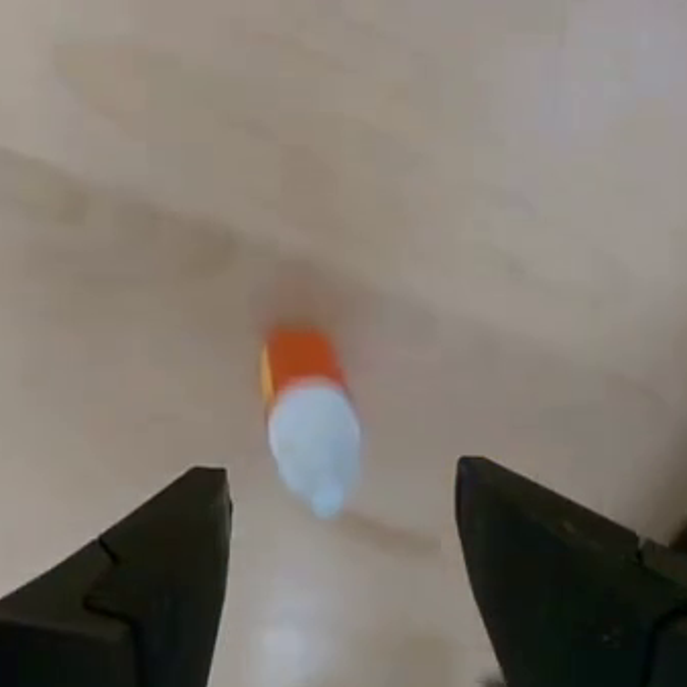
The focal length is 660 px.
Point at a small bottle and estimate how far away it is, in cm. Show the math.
Pixel: (311, 417)
Endpoints: (269, 427), (356, 416)
Apparent span = √((356 - 269)² + (427 - 416)²) = 88 px
True span ≈ 1.7 cm
Depth = focal length × true span / apparent span = 660 × 1.7 / 88 = 12.8 cm
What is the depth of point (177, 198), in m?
0.13
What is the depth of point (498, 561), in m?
0.09
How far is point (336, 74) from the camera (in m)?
0.12
